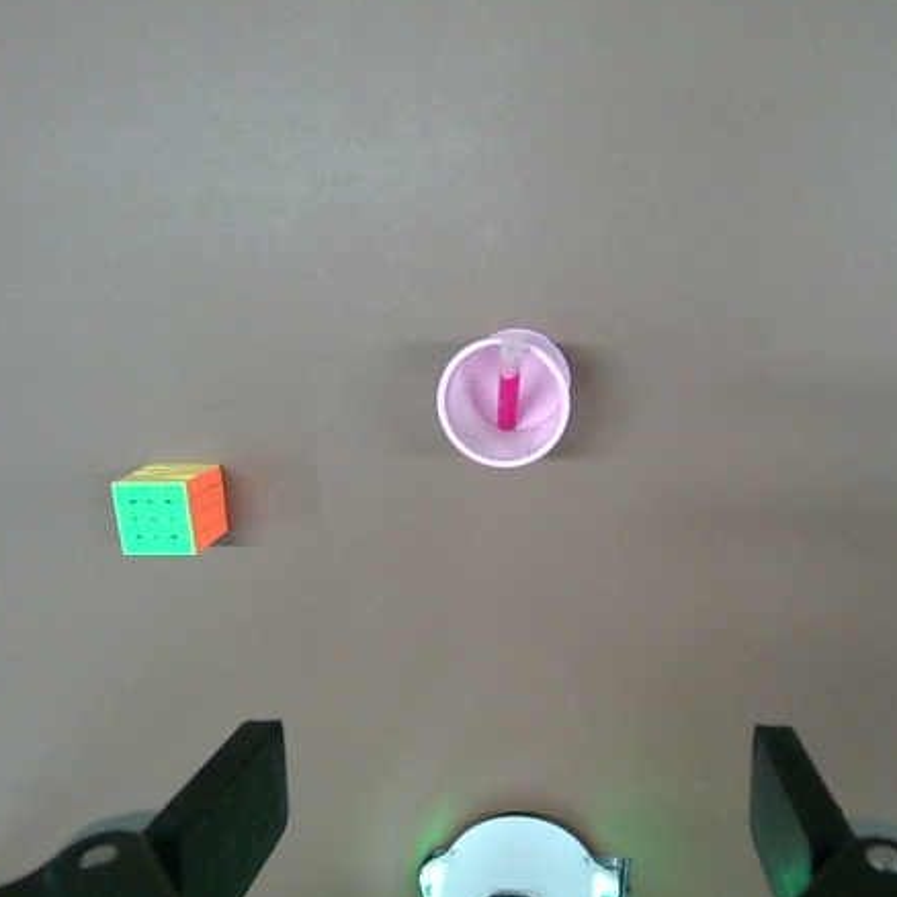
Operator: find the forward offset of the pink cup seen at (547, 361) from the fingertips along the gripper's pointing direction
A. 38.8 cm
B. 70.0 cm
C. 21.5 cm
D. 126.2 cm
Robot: A
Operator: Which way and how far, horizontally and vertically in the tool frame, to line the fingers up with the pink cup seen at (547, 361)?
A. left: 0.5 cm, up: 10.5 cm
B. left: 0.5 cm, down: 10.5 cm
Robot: A
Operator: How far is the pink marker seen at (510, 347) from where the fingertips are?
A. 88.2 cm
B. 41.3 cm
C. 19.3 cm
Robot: B
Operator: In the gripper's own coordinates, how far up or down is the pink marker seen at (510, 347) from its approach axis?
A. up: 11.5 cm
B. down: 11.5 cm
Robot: A
